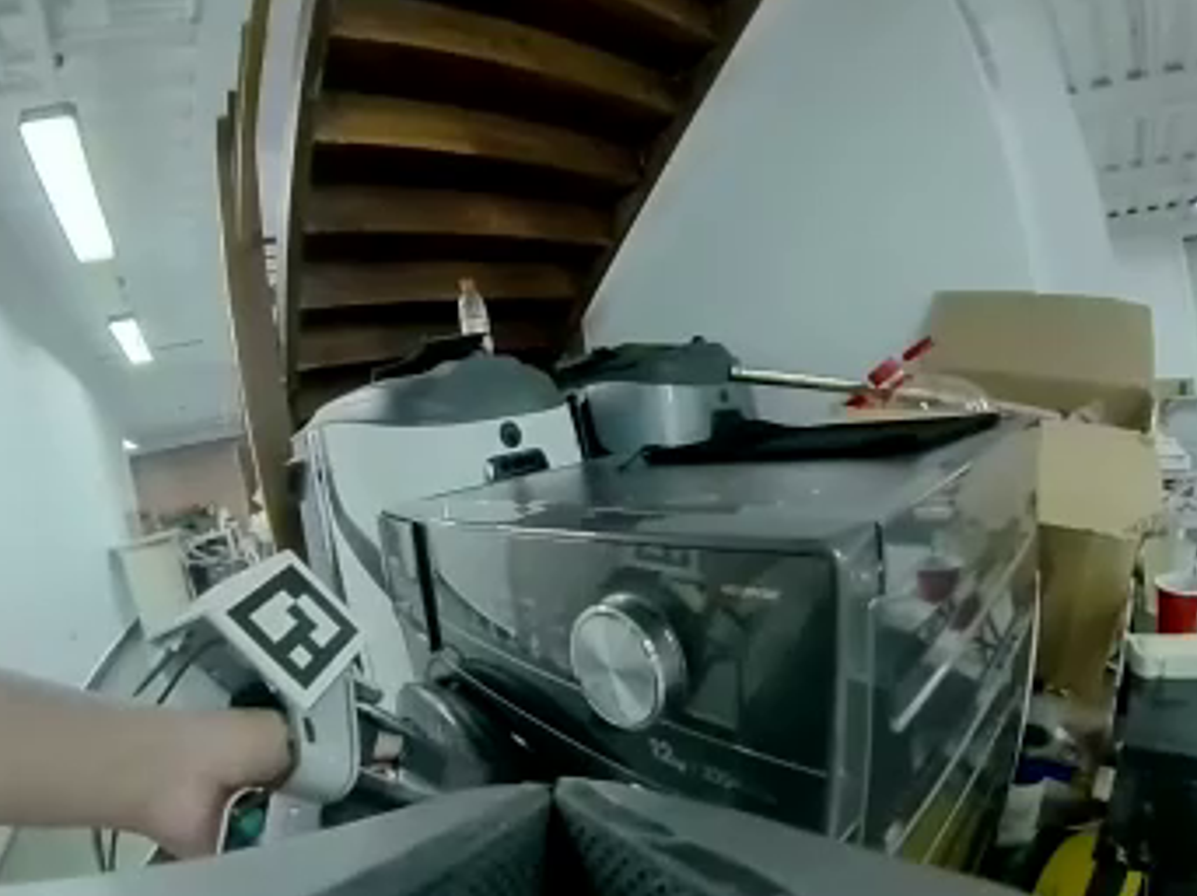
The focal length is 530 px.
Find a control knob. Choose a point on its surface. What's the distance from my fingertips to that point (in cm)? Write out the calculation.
Where the fingertips would meet: at (527, 767), depth ≈ 10.7 cm
Control knob: at (631, 659), depth ≈ 23.8 cm
Forward = object depth - fingertip depth = 23.8 - 10.7 = 13.1 cm
Right of the fingertips ≈ 4.0 cm
Down from the fingertips ≈ 1.2 cm
Straight-line distance = sqrt(forward^2 + right^2 + down^2) = sqrt(13.1^2 + 4.0^2 + 1.2^2) = 13.7 cm
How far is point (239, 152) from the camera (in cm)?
136.6
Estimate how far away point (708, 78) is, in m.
1.421
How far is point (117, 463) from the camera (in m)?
3.486
